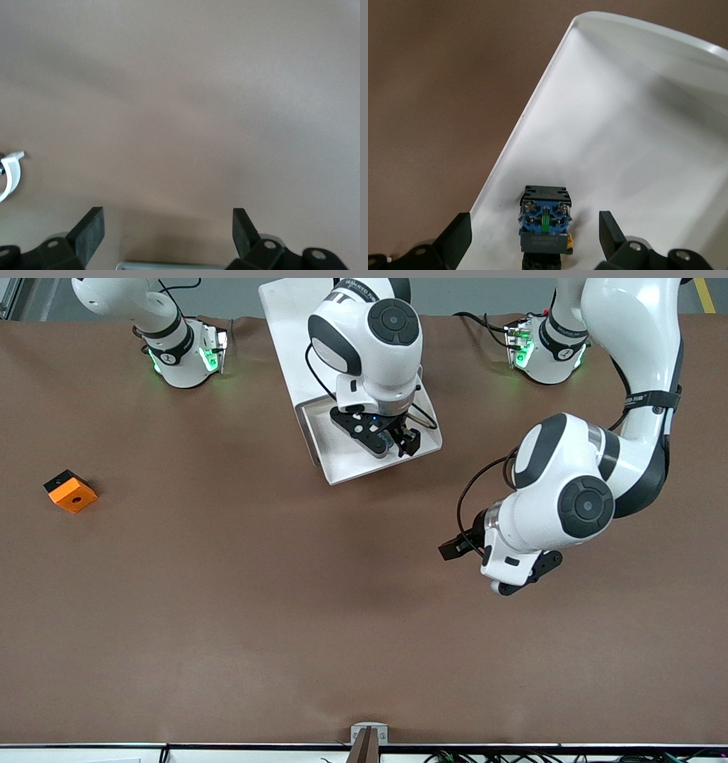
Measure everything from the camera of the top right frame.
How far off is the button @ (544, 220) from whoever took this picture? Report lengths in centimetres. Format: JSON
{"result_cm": 14.6}
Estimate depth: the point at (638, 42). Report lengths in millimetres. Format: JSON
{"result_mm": 136}
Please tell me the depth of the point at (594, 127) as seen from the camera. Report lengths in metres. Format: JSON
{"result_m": 0.171}
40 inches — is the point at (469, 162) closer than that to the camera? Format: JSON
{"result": true}
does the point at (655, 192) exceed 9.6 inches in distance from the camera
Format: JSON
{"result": false}
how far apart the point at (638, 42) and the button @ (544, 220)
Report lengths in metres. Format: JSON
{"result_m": 0.131}
